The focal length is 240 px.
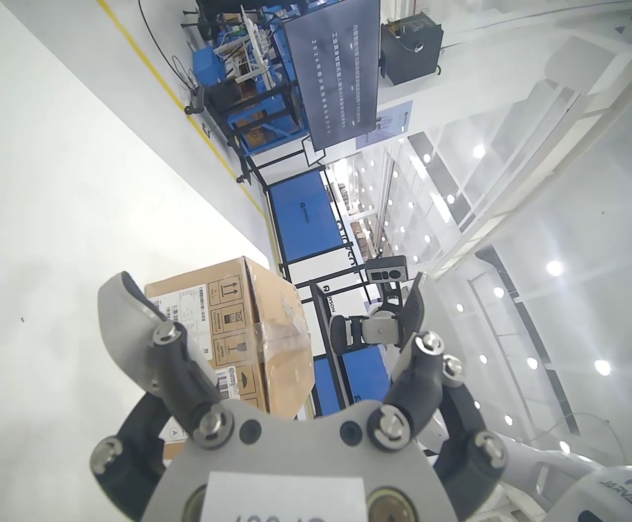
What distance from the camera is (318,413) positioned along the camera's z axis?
2.87 metres

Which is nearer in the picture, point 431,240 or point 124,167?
point 124,167

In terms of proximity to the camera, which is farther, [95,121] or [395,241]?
[395,241]

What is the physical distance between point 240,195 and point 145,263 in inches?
106.68

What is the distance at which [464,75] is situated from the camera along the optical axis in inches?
123.37

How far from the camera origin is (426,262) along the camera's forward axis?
5572 mm

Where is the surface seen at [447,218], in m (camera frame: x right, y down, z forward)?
(3.087, -0.997, 4.919)

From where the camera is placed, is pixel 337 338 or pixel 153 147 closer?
pixel 337 338

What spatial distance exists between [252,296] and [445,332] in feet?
0.82

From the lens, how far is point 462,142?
409.3cm

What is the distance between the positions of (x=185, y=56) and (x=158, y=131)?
1465 millimetres

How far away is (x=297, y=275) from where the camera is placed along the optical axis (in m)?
3.53

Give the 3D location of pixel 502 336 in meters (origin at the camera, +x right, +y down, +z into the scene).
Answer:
(3.971, 1.409, 4.468)

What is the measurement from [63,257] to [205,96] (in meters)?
2.59

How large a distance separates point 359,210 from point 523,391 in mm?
4745

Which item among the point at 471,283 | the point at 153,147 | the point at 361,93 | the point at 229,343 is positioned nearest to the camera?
the point at 229,343

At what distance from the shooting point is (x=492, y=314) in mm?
4672

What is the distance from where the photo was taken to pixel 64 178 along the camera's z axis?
26.4cm

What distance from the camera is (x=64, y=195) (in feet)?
0.85

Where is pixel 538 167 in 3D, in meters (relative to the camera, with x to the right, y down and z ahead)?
(3.819, -1.570, 3.528)

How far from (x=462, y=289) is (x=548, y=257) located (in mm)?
1821

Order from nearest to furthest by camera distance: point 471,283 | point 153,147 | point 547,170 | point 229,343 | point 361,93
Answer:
point 229,343 < point 153,147 < point 361,93 < point 547,170 < point 471,283

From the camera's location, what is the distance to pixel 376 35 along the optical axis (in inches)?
78.26
